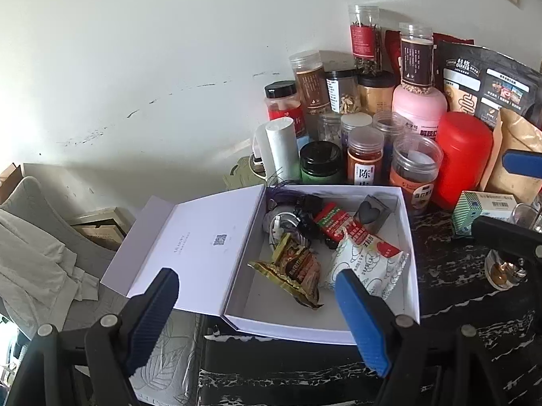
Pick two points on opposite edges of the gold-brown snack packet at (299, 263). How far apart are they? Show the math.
Real size: about 6.9 cm
Edge pixels: (282, 288), (310, 250)
Apparent size = sqrt((310 - 282)^2 + (288 - 250)^2) = 47 px
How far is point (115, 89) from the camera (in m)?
0.544
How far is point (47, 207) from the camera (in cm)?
68.4
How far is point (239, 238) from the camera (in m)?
0.394
